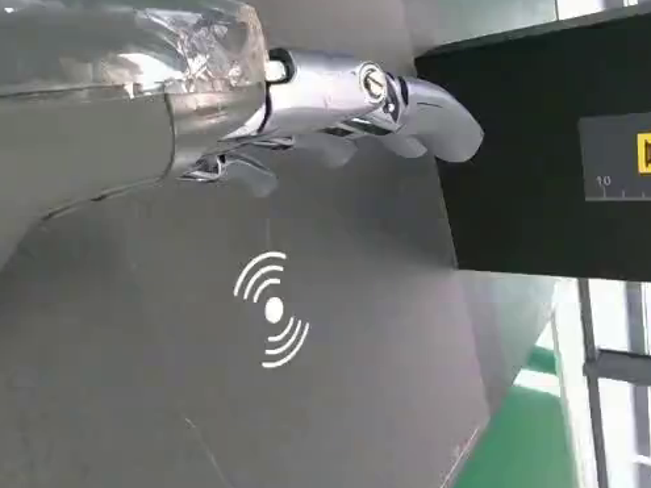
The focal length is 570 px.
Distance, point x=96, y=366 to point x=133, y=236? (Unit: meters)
0.046
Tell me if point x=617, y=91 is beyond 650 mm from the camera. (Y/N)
N
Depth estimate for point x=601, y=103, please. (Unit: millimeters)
293
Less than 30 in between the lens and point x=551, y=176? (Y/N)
Y
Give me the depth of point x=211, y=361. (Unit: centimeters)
23.2
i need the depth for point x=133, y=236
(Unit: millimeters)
201
